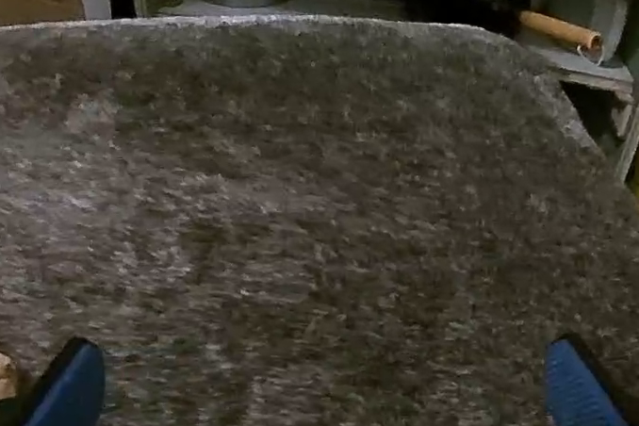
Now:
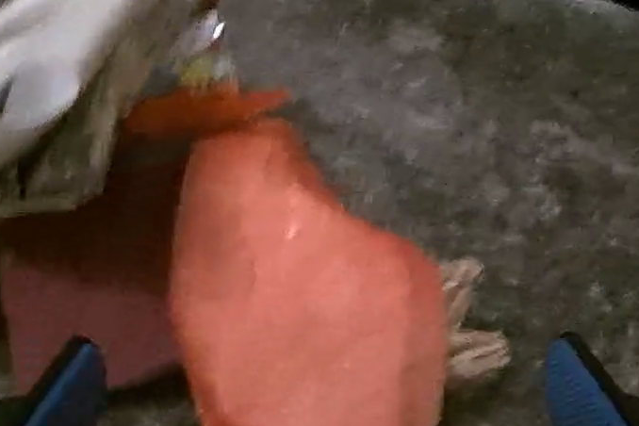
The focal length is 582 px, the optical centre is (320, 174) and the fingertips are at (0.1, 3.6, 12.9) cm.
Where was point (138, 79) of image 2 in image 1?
out of view
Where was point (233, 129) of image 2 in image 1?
out of view
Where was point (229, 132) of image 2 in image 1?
out of view
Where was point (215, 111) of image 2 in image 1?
out of view
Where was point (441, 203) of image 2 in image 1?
[65, 284]
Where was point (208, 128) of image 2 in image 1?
out of view
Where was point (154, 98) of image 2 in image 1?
out of view
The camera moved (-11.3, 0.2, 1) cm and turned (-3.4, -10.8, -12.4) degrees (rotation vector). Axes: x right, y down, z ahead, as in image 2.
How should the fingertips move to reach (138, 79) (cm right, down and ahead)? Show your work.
In image 1: out of view, so can't triangulate
Estimated depth ≈ 14.6 cm
Right of the camera ≈ -4.8 cm
Down from the camera ≈ -2.5 cm
From the fingertips = (right, down, depth) - fingertips = (-4.8, -2.5, 14.6) - (0.1, 3.6, 12.9) = (-4.9, -6.1, 1.7) cm
Between the fingers? no
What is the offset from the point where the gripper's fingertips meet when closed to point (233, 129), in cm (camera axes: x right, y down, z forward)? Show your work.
In image 1: out of view, so can't triangulate
Estimated depth ≈ 16.0 cm
Right of the camera = (x - centre x) * depth / focal length = (233 - 320) * 16.0 / 582 = -2.4 cm
Down from the camera = (y - centre y) * depth / focal length = (129 - 174) * 16.0 / 582 = -1.2 cm
From the fingertips = (right, down, depth) - fingertips = (-2.4, -1.2, 16.0) - (0.1, 3.6, 12.9) = (-2.5, -4.8, 3.1) cm
Between the fingers? no
